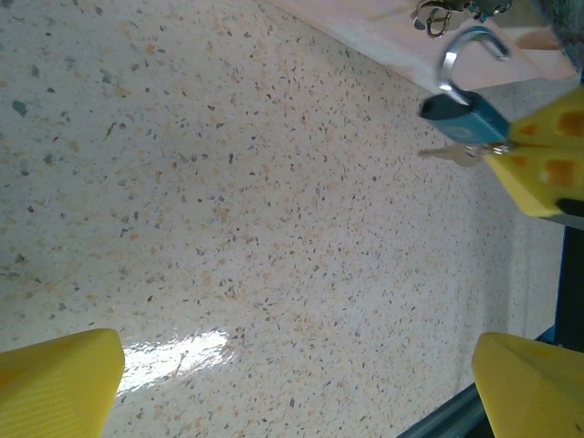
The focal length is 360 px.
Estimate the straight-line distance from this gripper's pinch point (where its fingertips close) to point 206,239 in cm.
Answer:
7.1

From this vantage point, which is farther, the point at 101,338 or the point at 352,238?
the point at 352,238

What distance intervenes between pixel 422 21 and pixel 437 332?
0.799 feet

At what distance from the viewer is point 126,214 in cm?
12.6

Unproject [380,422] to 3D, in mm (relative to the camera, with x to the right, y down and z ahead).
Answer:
(64, 146, 252)

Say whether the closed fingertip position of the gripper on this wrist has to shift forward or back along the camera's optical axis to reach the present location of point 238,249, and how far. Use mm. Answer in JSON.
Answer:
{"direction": "forward", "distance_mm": 66}

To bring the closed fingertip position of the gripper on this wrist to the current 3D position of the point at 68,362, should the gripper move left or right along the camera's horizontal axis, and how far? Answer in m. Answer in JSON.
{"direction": "left", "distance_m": 0.048}

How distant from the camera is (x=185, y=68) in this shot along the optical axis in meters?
0.14

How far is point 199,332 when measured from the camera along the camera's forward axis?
0.15m

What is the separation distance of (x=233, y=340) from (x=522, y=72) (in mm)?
218

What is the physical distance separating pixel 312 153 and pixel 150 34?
0.09 meters

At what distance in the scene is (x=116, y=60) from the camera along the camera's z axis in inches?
4.70

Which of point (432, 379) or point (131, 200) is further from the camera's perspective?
point (432, 379)

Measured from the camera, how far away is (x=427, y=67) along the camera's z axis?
0.22 m

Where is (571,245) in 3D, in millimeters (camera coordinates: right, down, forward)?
(505, 49, 633)

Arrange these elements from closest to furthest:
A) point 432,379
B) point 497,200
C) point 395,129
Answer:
point 395,129 → point 432,379 → point 497,200

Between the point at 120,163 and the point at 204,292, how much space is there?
61 millimetres

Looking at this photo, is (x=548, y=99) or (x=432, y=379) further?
(x=548, y=99)

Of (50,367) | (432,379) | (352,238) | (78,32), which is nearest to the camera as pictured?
(50,367)

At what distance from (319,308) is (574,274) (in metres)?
0.65

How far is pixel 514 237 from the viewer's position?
414 mm

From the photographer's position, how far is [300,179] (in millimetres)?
180

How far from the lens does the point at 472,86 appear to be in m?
0.24

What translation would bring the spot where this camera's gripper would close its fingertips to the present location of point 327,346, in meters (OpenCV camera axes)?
(0.019, 0.039, 0.112)

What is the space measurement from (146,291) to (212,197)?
0.04 meters

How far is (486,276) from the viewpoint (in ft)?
1.20

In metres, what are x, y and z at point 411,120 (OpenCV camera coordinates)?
(0.082, -0.068, 0.245)
